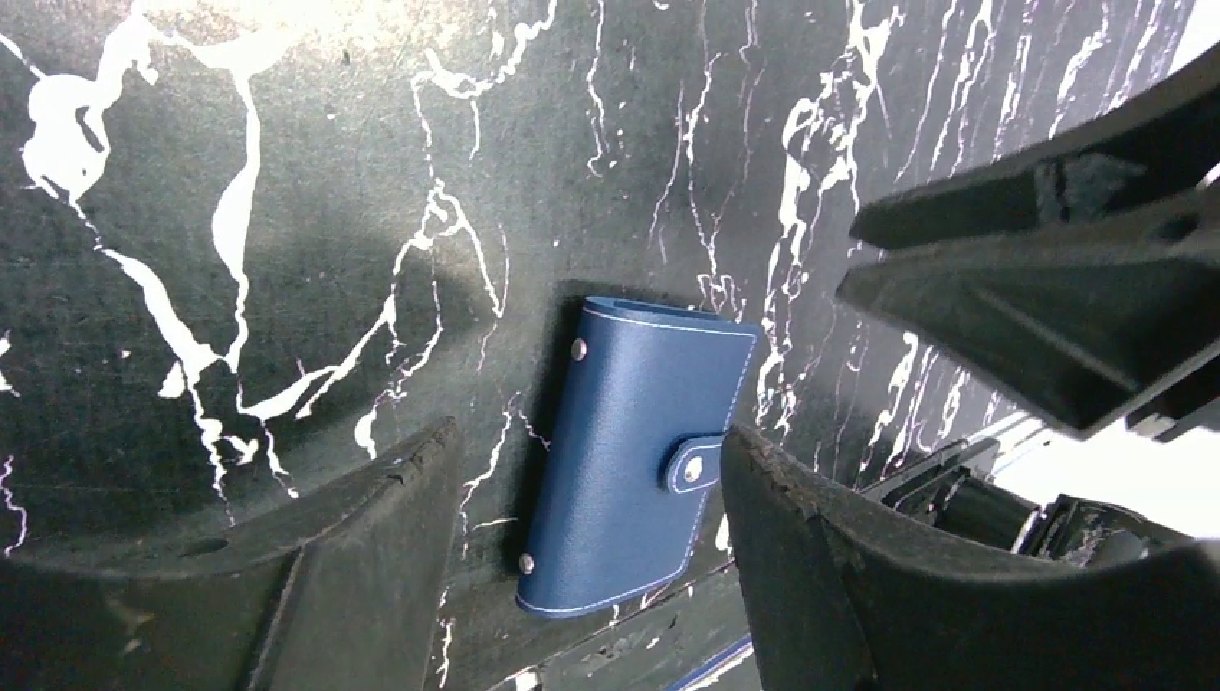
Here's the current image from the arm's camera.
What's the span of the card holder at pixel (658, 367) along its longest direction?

0.105 m

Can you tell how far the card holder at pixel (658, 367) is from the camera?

0.193 m

